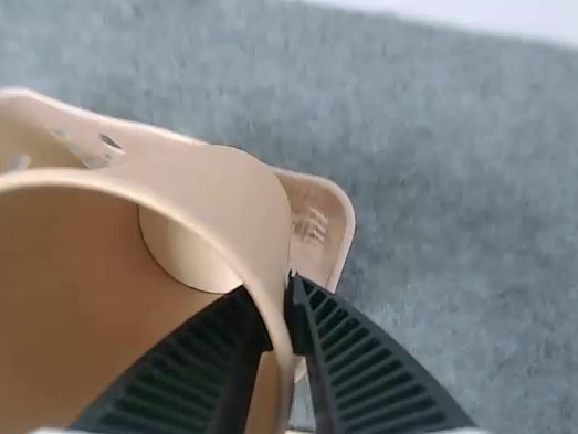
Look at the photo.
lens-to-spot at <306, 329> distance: 11.5 centimetres
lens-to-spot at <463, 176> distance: 34.4 centimetres
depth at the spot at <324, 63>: 37.8 centimetres
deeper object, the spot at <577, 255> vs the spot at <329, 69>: the spot at <329, 69>
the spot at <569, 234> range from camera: 32.7 centimetres
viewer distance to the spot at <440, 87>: 36.7 centimetres
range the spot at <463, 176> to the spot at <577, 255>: 9.1 centimetres
